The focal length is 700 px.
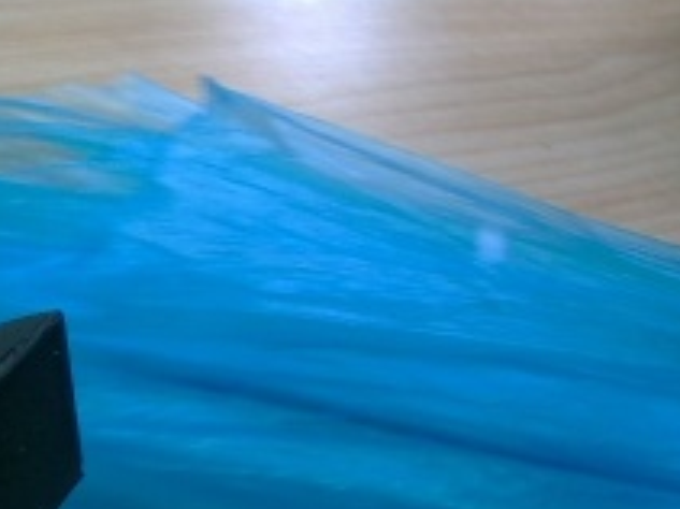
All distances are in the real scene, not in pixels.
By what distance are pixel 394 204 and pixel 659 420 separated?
2.97 inches

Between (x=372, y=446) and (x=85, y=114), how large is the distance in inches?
4.46

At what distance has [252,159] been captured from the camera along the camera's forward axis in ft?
0.570

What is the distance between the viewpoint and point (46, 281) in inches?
5.64

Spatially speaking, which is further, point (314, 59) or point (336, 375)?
point (314, 59)

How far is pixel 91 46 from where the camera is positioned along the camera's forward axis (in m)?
0.193

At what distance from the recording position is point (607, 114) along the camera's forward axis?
0.633ft

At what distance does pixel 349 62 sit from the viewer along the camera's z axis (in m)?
0.197

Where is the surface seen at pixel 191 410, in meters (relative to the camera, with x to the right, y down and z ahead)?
(-0.026, 0.028, 0.123)

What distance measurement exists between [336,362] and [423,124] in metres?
0.079

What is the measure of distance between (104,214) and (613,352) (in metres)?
0.116

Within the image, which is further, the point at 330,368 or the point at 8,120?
the point at 8,120

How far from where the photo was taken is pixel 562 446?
0.406ft

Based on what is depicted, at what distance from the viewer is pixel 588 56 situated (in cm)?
20.7

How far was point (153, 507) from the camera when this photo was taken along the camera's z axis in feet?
0.349

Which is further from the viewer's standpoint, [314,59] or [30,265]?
[314,59]

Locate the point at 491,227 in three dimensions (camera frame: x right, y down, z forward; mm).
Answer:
(36, -6, 167)

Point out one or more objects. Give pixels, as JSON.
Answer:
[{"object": "blue film", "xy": [352, 442]}]
